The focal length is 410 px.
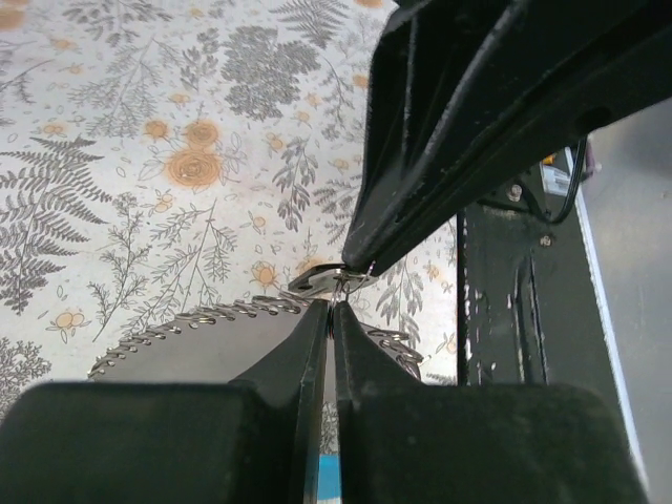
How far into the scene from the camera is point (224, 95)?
15.51 inches

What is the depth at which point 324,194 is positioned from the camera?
0.35 metres

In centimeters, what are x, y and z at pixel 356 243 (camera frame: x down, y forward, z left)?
(-0.5, 13.5, -0.6)

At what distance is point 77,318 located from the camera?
10.38 inches

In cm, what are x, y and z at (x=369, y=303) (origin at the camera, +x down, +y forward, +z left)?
(3.5, 30.7, -2.3)

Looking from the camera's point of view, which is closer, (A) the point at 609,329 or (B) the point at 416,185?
(B) the point at 416,185

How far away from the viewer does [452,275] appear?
0.33 meters

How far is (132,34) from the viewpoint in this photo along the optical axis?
41.6cm

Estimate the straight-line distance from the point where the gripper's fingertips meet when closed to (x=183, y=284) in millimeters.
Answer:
176

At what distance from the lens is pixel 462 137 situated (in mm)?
104

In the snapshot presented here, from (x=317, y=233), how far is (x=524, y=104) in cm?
24.3

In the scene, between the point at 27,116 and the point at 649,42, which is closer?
the point at 649,42

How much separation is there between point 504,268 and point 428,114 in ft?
0.84

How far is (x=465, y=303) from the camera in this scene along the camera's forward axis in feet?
1.06

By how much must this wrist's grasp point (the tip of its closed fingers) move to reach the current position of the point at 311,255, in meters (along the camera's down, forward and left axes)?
(-0.020, 0.171, 0.017)

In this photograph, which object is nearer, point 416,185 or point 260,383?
point 260,383

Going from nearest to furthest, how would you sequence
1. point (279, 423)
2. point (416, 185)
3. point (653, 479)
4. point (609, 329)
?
point (279, 423) < point (416, 185) < point (653, 479) < point (609, 329)

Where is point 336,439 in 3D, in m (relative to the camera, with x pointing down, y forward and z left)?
(0.112, 0.251, 0.001)

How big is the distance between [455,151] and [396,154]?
0.03 metres

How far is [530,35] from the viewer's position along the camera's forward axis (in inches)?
3.33

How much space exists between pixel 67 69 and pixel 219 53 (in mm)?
142

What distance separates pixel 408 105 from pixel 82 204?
283 mm

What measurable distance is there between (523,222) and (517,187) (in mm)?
35

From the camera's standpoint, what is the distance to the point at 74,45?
0.39 m

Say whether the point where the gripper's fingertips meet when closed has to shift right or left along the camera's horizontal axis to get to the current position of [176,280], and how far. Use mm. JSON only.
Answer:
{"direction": "left", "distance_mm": 111}

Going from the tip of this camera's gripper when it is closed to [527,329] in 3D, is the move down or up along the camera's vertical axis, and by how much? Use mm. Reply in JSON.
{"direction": "down", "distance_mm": 38}

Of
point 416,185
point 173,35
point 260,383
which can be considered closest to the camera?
point 260,383
